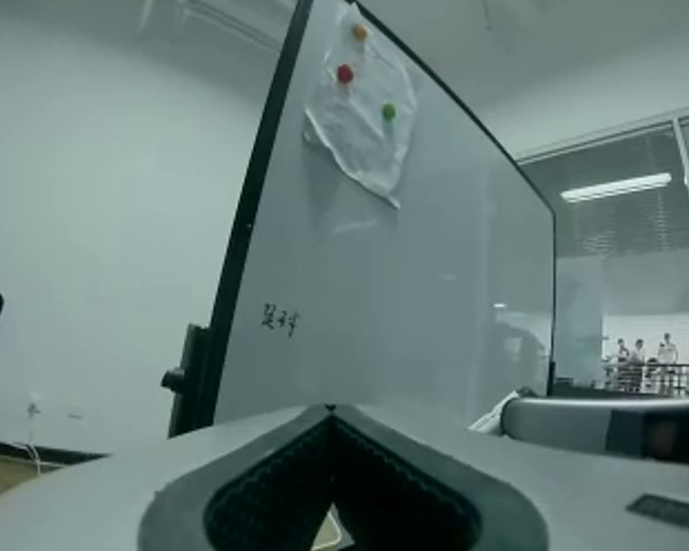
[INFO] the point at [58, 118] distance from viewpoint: 1.52 metres.
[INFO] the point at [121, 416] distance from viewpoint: 1.80 metres.
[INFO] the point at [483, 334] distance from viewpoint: 0.72 metres.
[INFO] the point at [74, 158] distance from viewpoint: 1.61 metres.
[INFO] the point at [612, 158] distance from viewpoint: 1.62 metres.
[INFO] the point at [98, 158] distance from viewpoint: 1.71 metres.
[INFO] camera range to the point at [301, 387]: 0.39 metres.
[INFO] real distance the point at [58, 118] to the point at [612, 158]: 3.37 metres.
